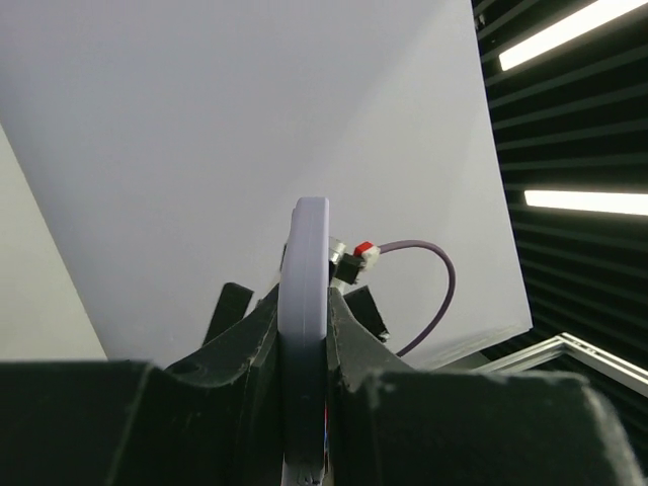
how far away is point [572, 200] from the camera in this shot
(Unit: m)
~2.452 m.
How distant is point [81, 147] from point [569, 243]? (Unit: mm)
~2893 mm.
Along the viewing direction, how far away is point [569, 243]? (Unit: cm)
~268.3 cm.
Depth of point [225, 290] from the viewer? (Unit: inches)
~11.7 in.
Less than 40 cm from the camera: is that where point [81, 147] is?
No.
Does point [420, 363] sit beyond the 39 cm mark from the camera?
Yes.
